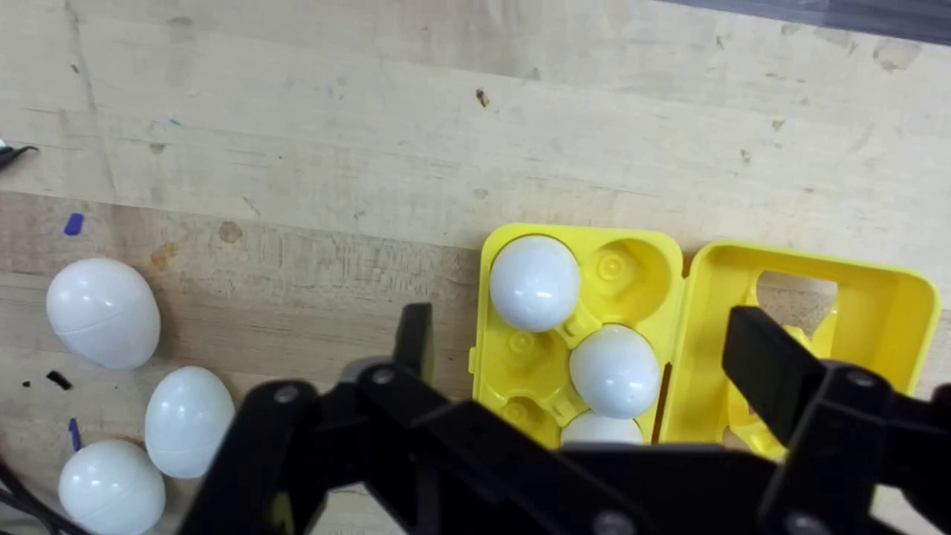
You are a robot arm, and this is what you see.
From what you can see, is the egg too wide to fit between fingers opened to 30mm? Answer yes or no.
Yes

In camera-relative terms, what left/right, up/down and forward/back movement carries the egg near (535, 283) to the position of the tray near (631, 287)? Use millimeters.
Right by 59mm; down by 3mm; forward by 50mm

